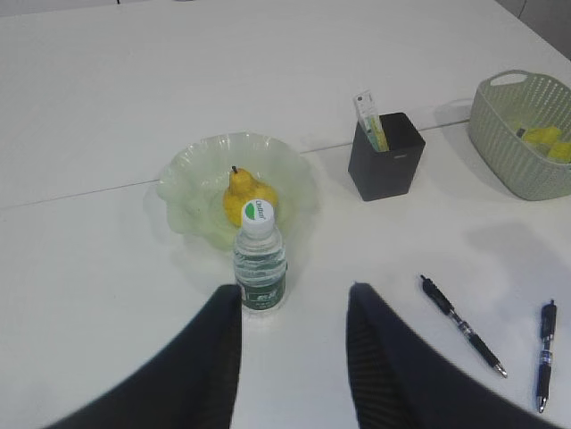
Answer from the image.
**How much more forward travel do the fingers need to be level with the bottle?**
Close to 11.5 inches.

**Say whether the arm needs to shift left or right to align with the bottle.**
Going by the photo, left.

